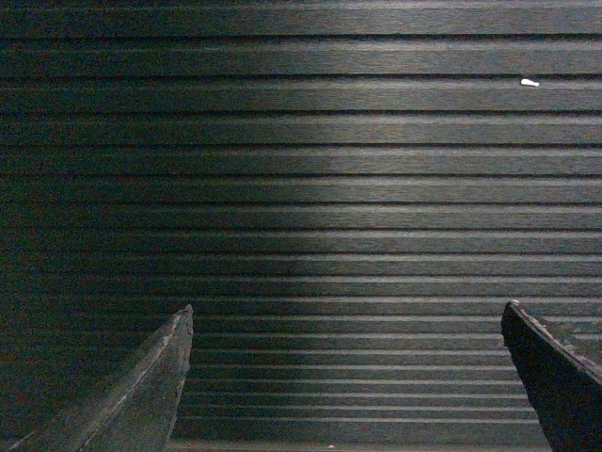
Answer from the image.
(1) Need depth of the spot at pixel x=488, y=90 from the camera. Give it in cm. Round it. Just the number.
Solution: 24
(2) Need depth of the spot at pixel x=61, y=180 from the camera. Give it in cm. Round it. Just the number.
Solution: 28
(3) Need depth of the small white fleck @ x=530, y=83 from the camera. Give it in cm. Round it. Just the number.
Solution: 24
(4) Need depth of the spot at pixel x=566, y=205 from the camera. Give it in cm. Round it. Just the number.
Solution: 29
